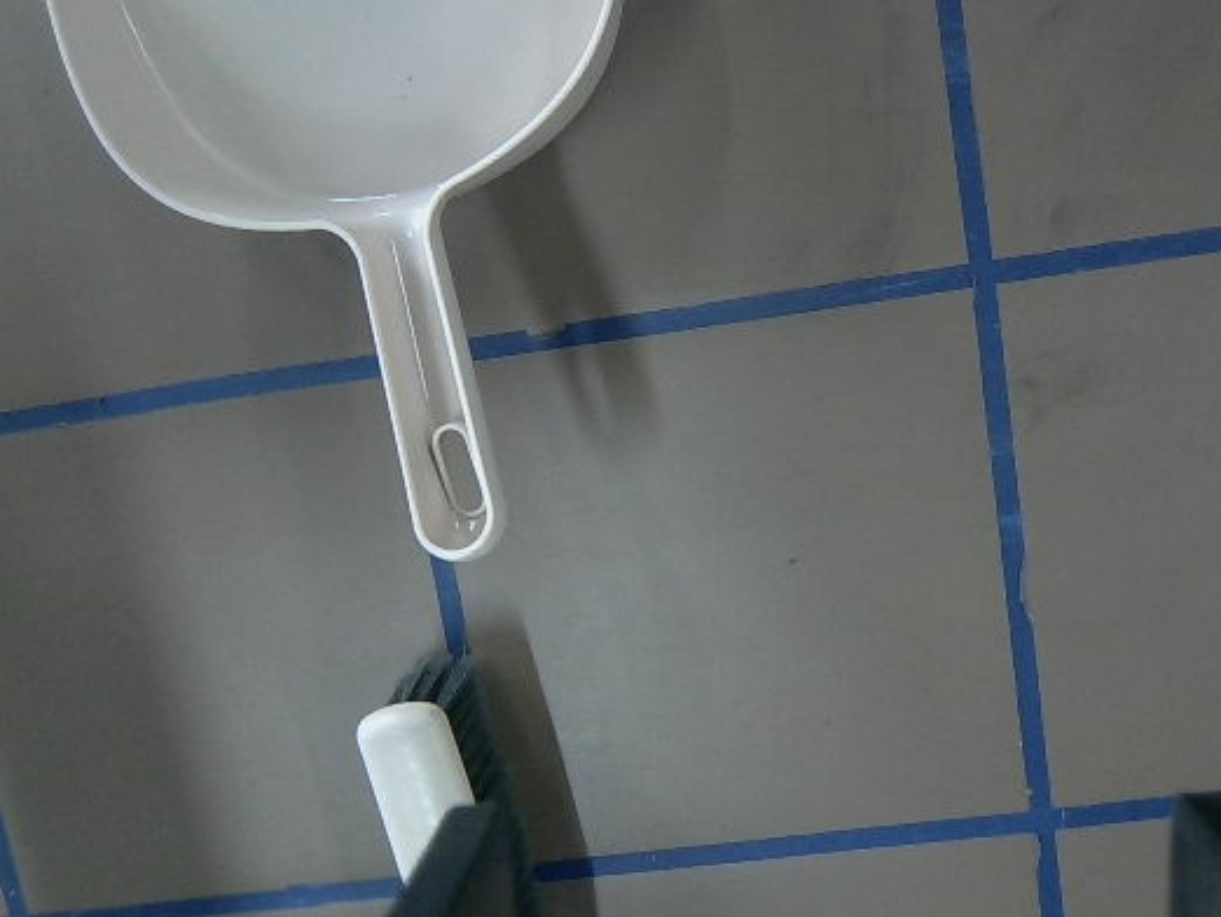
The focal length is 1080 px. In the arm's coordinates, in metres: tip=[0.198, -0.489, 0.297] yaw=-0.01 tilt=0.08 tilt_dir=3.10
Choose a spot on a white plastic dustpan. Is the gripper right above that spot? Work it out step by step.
White plastic dustpan: pixel (298, 45)
Going straight down, the gripper lands at: (839, 504)
Offset right in the picture: about -0.219 m
Offset up in the picture: about 0.192 m
Picture right, in the arm's axes = (cos(yaw), sin(yaw)) = (cos(-0.01), sin(-0.01)) = (1.000, -0.010)
Picture up, in the arm's axes = (-sin(yaw), cos(yaw)) = (0.010, 1.000)
Move = offset right * picture right + offset up * picture up = -0.219 * (1.000, -0.010) + 0.192 * (0.010, 1.000) = (-0.217, 0.194) m
Target = tip + move = (0.198, -0.489) + (-0.217, 0.194) = (-0.019, -0.295) m
Length of the move = sqrt((-0.217)^2 + 0.194^2) = 0.291 m
Lined up (within 0.02 m)? 0.291 >= 0.02, so no
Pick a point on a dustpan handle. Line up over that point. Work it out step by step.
Dustpan handle: pixel (454, 494)
Going straight down, the gripper lands at: (839, 504)
Offset right in the picture: about -0.134 m
Offset up in the picture: about 0.018 m
Picture right, in the arm's axes = (cos(yaw), sin(yaw)) = (cos(-0.01), sin(-0.01)) = (1.000, -0.010)
Picture up, in the arm's axes = (-sin(yaw), cos(yaw)) = (0.010, 1.000)
Move = offset right * picture right + offset up * picture up = -0.134 * (1.000, -0.010) + 0.018 * (0.010, 1.000) = (-0.134, 0.019) m
Target = tip + move = (0.198, -0.489) + (-0.134, 0.019) = (0.064, -0.470) m
Length of the move = sqrt((-0.134)^2 + 0.019^2) = 0.135 m
Lined up before moving (within 0.02 m)? 0.135 >= 0.02, so no
